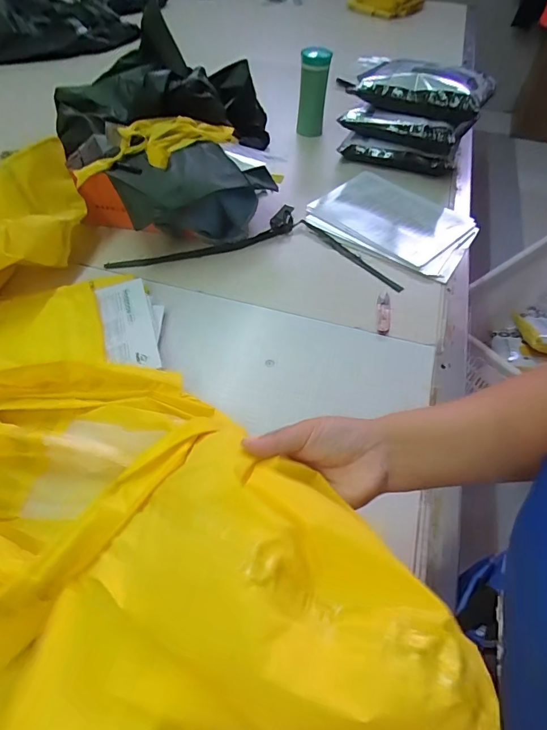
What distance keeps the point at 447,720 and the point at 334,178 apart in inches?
45.19

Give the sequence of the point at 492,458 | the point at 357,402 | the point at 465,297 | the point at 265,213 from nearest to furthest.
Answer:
the point at 492,458 < the point at 357,402 < the point at 465,297 < the point at 265,213

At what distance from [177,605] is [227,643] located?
0.132 feet

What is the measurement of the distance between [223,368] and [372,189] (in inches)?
26.07

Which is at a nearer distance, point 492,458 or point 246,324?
point 492,458

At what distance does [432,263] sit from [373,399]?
1.176ft

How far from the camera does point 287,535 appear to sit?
254 millimetres

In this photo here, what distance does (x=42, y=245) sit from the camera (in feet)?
2.254

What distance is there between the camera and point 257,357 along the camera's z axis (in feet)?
2.157

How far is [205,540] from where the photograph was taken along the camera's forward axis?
259mm

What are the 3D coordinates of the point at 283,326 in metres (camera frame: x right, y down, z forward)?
(0.017, -0.063, 0.680)

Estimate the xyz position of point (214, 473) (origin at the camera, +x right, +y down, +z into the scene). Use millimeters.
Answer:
(-41, 76, 288)

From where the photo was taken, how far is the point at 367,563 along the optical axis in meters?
0.241

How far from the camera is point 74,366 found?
0.546 metres

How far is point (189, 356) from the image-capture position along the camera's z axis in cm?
65.9

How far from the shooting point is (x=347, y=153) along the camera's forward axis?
107.1 centimetres

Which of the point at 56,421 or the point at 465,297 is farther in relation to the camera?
the point at 465,297

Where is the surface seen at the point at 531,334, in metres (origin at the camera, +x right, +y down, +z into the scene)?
(1.212, -0.142, 1.920)

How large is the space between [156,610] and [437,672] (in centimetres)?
16.2

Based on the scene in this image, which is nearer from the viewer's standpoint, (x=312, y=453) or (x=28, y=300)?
(x=312, y=453)

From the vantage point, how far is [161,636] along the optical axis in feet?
0.808

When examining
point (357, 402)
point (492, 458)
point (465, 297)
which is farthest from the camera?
point (465, 297)

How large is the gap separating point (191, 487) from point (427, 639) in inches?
6.73
